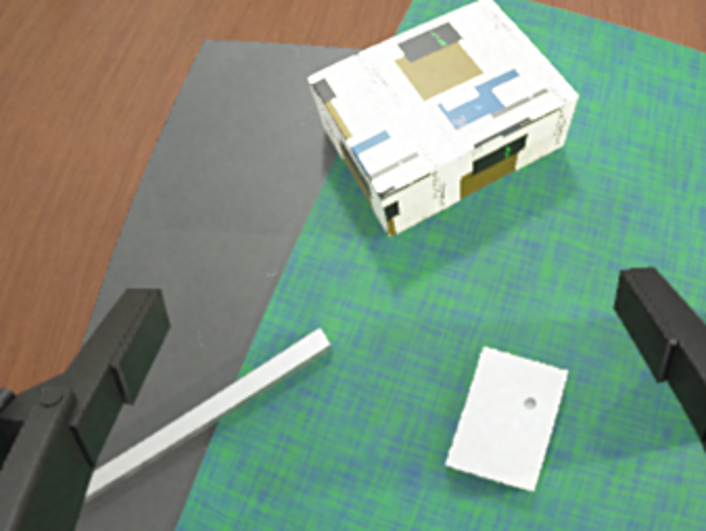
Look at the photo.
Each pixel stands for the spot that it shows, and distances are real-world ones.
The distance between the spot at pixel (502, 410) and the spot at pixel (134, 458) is 21 cm.
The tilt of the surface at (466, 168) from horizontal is 90 deg.
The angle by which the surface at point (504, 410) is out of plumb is 90 deg.
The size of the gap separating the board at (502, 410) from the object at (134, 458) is 8 cm.
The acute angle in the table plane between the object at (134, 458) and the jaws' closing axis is 31 deg.
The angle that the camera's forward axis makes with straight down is 22 deg.
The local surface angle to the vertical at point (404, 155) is 90 deg.
